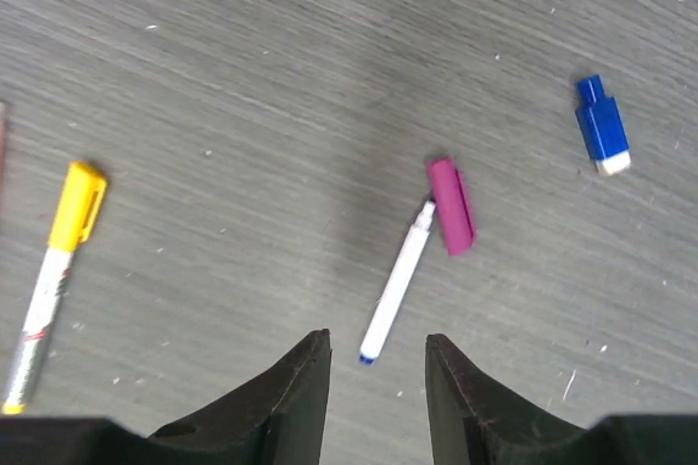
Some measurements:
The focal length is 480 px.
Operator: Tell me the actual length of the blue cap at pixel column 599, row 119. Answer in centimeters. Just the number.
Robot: 3.9
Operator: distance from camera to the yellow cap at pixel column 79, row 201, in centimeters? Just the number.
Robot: 21.1
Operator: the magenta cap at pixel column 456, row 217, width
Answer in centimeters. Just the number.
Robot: 1.5
